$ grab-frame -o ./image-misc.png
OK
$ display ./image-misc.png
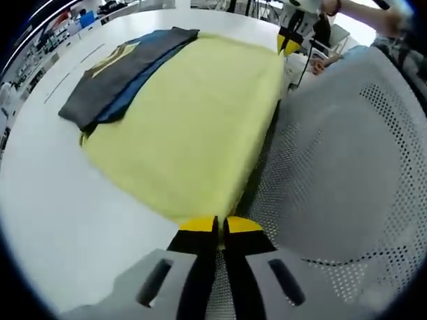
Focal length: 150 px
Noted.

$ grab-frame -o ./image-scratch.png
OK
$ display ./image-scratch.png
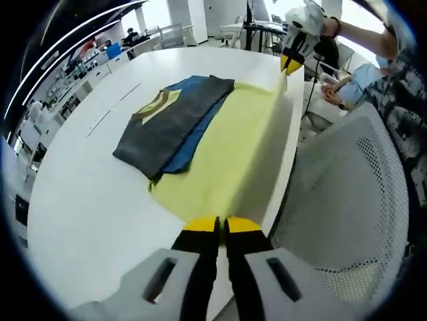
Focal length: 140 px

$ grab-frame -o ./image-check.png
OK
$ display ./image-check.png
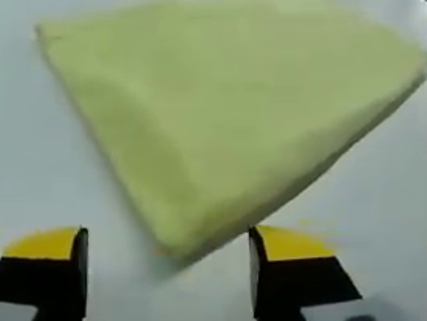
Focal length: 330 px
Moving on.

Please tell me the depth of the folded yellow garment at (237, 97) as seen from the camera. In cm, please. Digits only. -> 22.5
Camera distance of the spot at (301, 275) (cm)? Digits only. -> 9.3
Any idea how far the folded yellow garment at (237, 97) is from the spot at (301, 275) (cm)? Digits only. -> 15.4
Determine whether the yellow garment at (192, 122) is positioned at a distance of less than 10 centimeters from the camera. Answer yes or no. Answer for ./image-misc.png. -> no
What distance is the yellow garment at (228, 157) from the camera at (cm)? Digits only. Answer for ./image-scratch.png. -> 24.1
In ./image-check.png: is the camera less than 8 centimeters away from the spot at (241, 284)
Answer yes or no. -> no
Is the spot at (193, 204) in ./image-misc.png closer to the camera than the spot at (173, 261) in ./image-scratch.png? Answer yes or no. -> no
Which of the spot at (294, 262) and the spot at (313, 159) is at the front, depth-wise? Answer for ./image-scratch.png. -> spot at (294, 262)
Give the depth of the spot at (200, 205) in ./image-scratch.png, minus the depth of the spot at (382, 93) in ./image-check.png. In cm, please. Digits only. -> -6.8
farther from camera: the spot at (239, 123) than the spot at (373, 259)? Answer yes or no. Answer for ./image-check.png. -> yes
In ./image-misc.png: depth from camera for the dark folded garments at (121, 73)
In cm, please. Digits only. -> 19.3
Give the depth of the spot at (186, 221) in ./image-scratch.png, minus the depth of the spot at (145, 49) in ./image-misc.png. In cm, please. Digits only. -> -3.6
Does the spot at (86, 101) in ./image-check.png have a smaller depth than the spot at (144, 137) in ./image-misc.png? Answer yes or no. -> no
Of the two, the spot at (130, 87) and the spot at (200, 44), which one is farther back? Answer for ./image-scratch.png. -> spot at (200, 44)
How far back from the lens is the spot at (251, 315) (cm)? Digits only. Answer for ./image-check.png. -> 14.3
